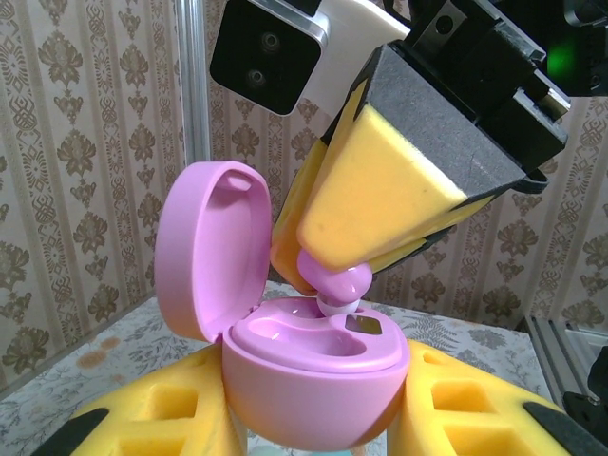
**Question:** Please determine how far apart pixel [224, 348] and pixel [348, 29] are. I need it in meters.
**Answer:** 0.14 m.

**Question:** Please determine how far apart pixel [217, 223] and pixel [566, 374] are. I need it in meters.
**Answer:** 0.68 m.

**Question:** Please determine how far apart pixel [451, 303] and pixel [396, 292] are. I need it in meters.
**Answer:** 0.11 m.

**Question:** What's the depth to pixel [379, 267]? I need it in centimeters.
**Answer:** 12 cm.

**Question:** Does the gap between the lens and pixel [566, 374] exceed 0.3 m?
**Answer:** Yep.

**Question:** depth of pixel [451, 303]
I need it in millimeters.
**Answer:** 762 mm.

